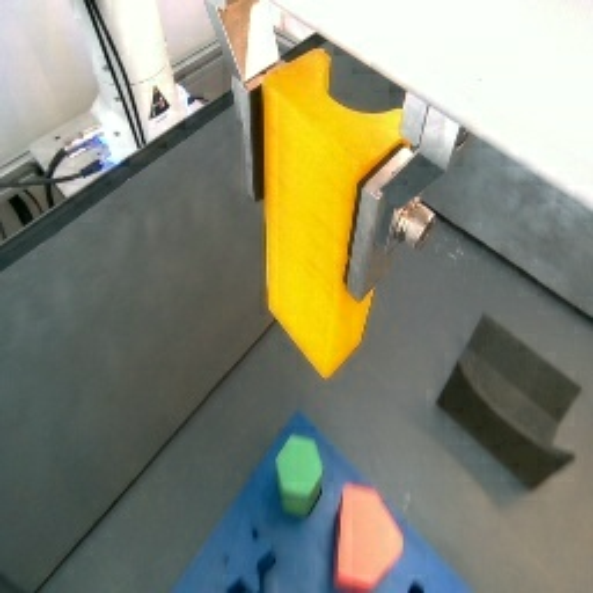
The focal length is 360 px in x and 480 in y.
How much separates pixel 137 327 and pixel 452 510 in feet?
1.232

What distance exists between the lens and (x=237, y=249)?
466 mm

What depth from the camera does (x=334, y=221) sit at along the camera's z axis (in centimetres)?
12.8

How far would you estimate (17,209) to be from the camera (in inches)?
25.72

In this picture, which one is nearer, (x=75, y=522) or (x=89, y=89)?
(x=75, y=522)

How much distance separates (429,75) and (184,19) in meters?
0.966

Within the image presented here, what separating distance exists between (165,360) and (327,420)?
19.9 cm

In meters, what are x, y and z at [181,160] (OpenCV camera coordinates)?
(-0.127, -0.122, 0.427)

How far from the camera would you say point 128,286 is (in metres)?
0.396

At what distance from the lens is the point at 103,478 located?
0.383 meters

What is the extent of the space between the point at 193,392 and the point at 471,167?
1.596 ft

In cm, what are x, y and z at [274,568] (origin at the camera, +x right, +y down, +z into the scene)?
(-1.3, 18.1, 32.1)

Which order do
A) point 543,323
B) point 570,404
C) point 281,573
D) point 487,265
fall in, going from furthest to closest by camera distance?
point 487,265
point 543,323
point 570,404
point 281,573

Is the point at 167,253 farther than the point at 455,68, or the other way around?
the point at 167,253

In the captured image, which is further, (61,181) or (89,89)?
(89,89)

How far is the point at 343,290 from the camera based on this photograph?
0.486 feet

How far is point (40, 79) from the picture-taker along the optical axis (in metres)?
0.718

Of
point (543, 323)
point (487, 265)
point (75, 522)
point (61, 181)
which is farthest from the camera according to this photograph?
point (61, 181)

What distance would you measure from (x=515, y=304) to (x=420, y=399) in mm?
195

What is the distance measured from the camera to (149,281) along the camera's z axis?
0.408m

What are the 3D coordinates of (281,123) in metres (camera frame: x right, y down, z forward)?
(-0.003, -0.047, 0.130)

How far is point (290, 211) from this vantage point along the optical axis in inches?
5.78
